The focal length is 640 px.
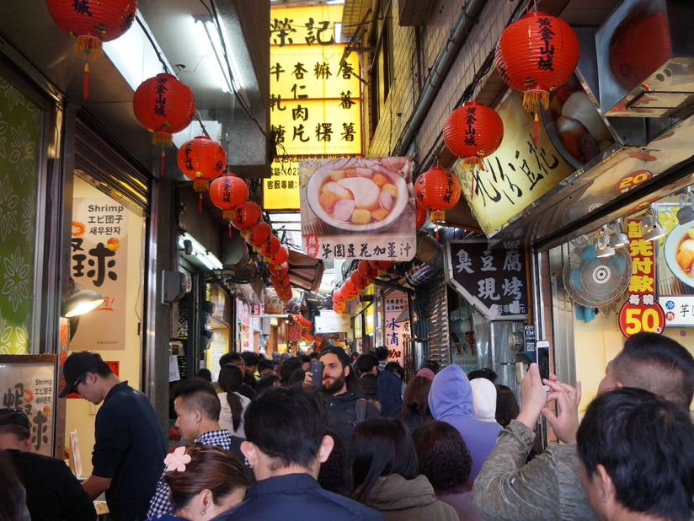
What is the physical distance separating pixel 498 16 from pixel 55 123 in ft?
14.2

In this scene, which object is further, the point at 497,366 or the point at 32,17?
the point at 497,366

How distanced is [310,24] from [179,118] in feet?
28.1

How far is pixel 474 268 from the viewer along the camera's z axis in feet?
28.0

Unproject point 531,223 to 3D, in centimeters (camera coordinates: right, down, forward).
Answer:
(207, -41, 725)

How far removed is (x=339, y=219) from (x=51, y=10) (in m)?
4.64

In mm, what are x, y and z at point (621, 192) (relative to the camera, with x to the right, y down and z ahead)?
(2375, -586, 5564)

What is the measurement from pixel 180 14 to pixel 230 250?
866 centimetres

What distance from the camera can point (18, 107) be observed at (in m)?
4.93

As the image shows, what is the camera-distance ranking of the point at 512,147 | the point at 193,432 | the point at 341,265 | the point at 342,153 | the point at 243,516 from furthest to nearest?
the point at 341,265 > the point at 342,153 > the point at 512,147 > the point at 193,432 > the point at 243,516

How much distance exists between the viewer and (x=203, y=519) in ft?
9.06

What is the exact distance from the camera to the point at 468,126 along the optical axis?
5210mm

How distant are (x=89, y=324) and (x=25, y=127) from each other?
3.78 metres

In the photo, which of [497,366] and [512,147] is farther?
[497,366]

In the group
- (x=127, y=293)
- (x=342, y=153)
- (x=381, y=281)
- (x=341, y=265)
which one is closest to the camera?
(x=127, y=293)

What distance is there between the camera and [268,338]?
32.1 metres

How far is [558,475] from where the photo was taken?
2.12 metres

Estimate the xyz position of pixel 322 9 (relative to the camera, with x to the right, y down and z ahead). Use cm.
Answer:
(-49, -495, 1266)

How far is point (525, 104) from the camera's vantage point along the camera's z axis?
4.06 m

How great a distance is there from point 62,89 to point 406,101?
7.46 meters

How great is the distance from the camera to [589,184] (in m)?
5.44

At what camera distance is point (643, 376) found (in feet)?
8.18
